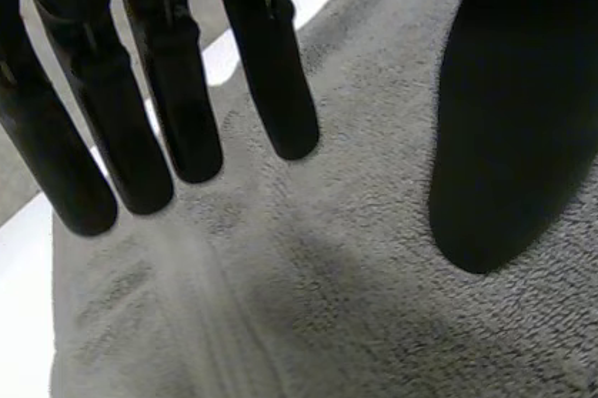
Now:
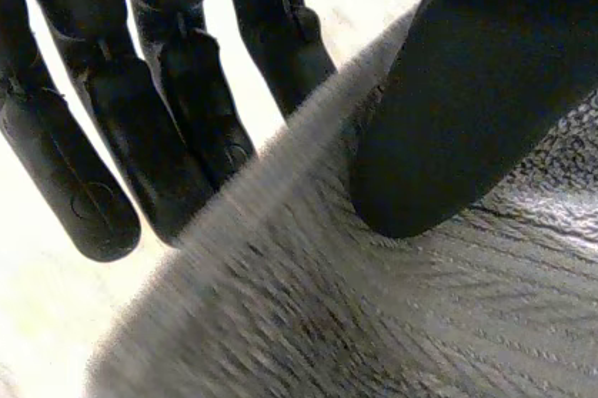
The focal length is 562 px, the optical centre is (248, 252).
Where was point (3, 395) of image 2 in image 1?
out of view
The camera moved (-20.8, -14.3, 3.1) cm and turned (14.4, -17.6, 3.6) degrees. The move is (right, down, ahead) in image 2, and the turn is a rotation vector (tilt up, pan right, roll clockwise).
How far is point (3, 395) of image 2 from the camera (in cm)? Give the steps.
In image 1: out of view, so can't triangulate
Depth ~ 53.5 cm
